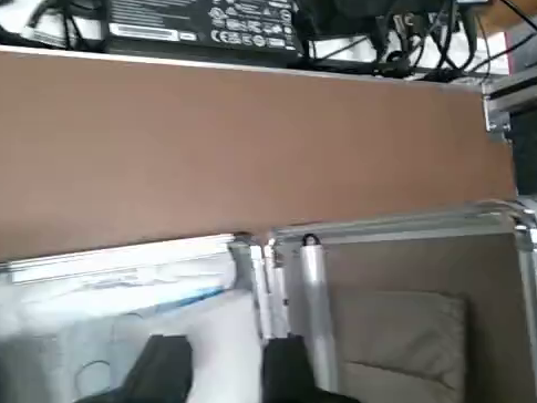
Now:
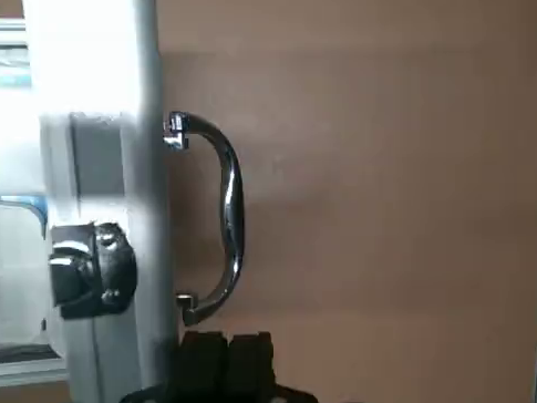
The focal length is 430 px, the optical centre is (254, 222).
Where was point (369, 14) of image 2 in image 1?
[393, 179]
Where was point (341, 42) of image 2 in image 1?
[377, 204]
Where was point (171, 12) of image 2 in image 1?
[243, 190]
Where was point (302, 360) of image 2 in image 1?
out of view
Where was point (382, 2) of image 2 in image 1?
[400, 169]
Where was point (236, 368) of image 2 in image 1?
on the gripper
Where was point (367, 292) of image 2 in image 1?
out of view
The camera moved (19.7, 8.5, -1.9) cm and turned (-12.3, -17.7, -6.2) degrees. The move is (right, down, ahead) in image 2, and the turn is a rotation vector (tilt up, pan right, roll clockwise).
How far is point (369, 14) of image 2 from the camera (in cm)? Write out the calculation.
In image 1: (393, 179)
Lens distortion: small
Without the rotation = (393, 179) rotated by (12.3, 17.7, 6.2) degrees = (585, 92)
Parallax in x = 585 - 369 = 216 px
Pixels from centre = 585 - 254 = 331 px
Depth = (focal length * move right - pixels from centre * move ahead) / parallax = (430 * 19.7 - 331 * (-1.9)) / 216 = (8471 - (-628.9)) / 216 = 9099.9 / 216 = 42.1 cm
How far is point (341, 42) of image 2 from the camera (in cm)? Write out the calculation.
In image 1: (377, 204)
Lens distortion: small
Without the rotation = (377, 204) rotated by (12.3, 17.7, 6.2) degrees = (555, 123)
Parallax in x = 555 - 341 = 214 px
Pixels from centre = 555 - 254 = 301 px
Depth = (focal length * move right - pixels from centre * move ahead) / parallax = (430 * 19.7 - 301 * (-1.9)) / 214 = (8471 - (-571.9)) / 214 = 9042.9 / 214 = 42.3 cm
